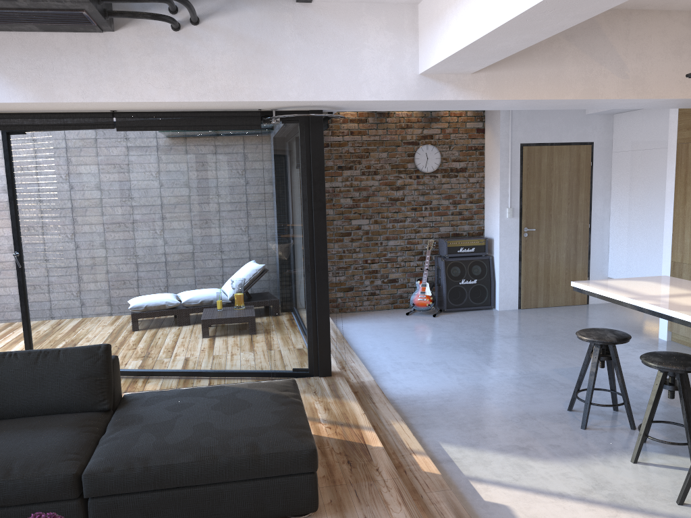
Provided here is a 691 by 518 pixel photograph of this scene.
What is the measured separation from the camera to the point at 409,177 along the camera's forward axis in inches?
306

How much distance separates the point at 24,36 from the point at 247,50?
1309mm

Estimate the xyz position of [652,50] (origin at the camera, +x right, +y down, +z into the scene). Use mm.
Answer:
(2200, -1560, 4293)

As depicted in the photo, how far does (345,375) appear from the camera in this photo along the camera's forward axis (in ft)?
16.6

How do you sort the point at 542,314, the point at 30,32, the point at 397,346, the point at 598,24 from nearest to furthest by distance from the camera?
the point at 30,32 < the point at 598,24 < the point at 397,346 < the point at 542,314

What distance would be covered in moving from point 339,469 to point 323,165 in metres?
2.26

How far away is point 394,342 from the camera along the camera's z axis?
6410 mm

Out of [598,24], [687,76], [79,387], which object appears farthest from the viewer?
[598,24]

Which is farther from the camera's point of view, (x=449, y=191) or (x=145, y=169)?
(x=449, y=191)

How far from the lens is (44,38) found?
11.8ft

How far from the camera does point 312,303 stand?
4641mm

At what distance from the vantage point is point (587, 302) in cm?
798

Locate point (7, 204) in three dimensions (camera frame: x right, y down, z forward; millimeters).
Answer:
(-3935, -740, 6971)

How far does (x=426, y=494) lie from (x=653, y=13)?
3.66 m

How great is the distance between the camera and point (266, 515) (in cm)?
268

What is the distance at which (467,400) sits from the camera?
4684 millimetres

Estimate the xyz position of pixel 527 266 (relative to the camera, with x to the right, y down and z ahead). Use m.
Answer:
(2.35, -0.02, 7.74)

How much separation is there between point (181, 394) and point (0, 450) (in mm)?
919

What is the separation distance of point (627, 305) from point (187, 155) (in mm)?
3350

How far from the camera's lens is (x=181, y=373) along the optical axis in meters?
4.87

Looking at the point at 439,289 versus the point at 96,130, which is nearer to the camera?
the point at 96,130

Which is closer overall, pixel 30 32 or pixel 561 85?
pixel 30 32

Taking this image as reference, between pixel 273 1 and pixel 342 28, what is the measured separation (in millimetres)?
466
